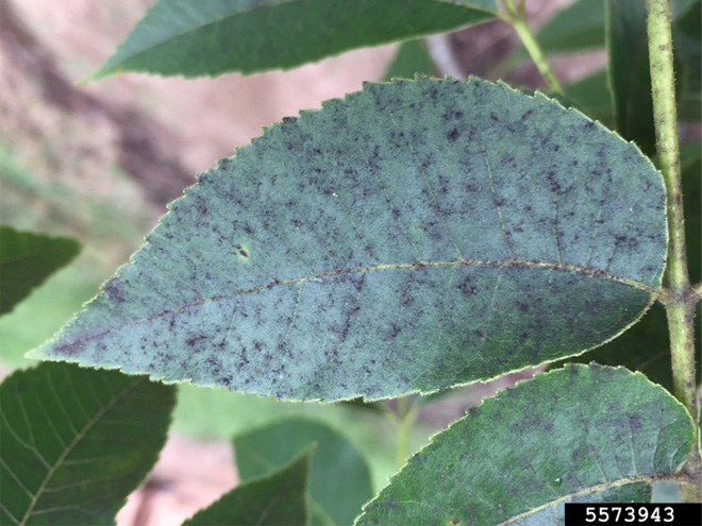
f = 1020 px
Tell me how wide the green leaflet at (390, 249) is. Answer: 48 mm
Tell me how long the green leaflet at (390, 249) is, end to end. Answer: 103 mm
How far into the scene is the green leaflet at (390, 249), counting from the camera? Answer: 162 mm
